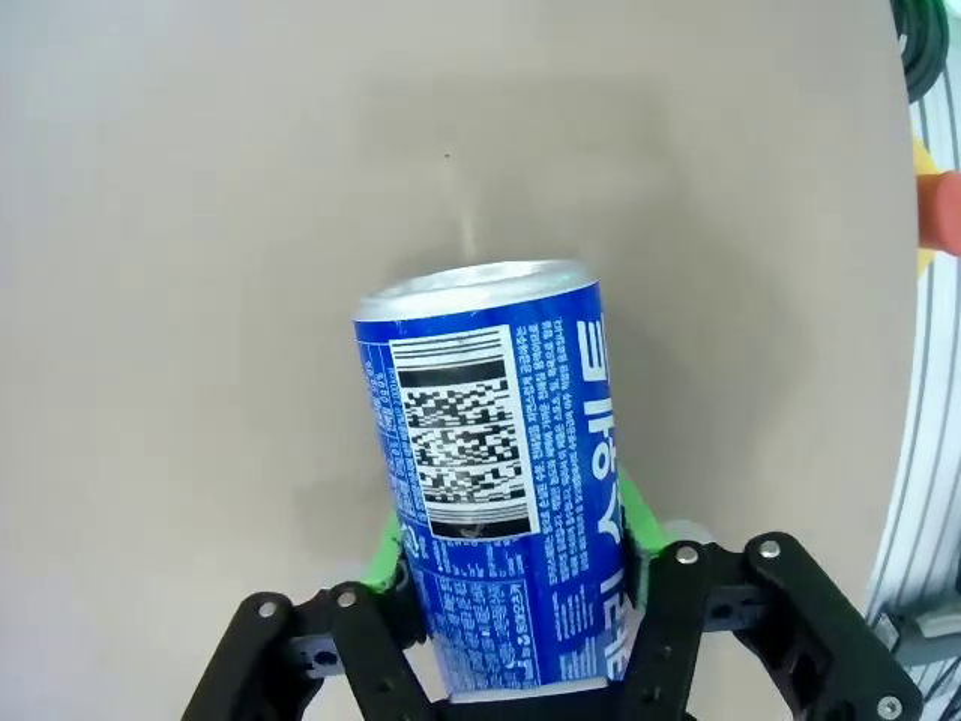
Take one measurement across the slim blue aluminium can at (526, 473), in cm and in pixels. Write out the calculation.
Real size ≈ 4.3 cm
Endpoints: (393, 490), (615, 463)
Size in pixels = √((615 − 393)² + (490 − 463)²) = 224 px
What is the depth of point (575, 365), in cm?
9.3
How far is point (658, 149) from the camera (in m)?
0.126
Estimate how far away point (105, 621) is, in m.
0.173
